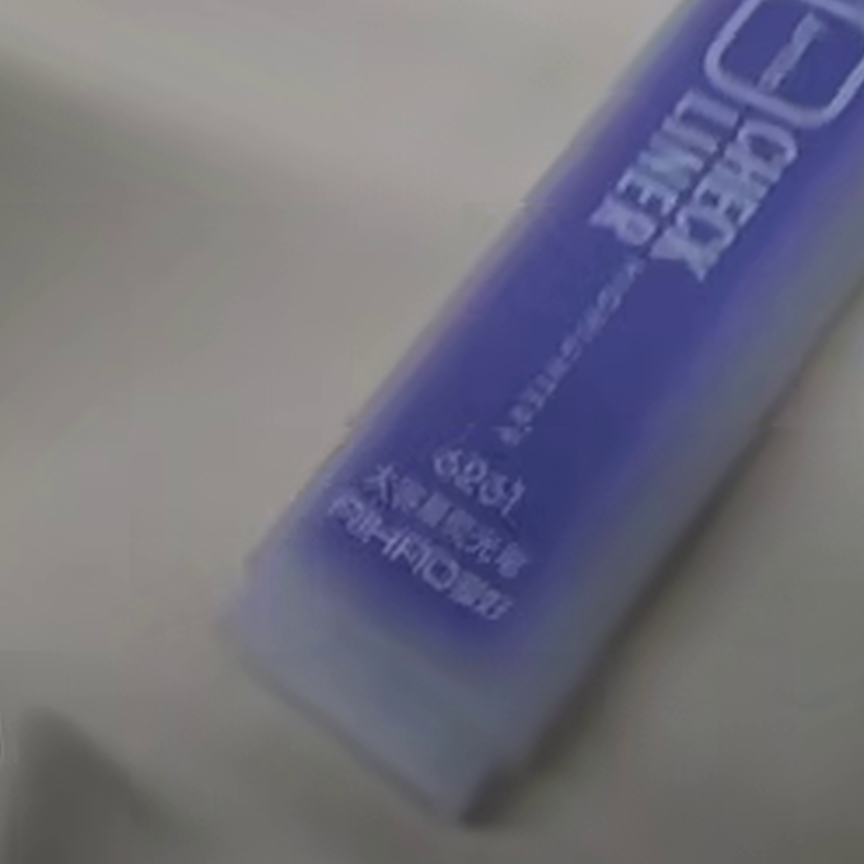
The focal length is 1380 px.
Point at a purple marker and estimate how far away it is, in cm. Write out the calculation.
Pixel: (711, 281)
Opposite edges: (596, 117), (845, 303)
Apparent size = √((845 − 596)² + (303 − 117)²) = 311 px
Physical size ≈ 2.4 cm
Depth = focal length × physical size ÷ apparent size = 1380 × 2.4 ÷ 311 = 10.6 cm
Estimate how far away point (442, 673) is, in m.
0.097
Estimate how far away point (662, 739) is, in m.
0.110
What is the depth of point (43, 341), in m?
0.130
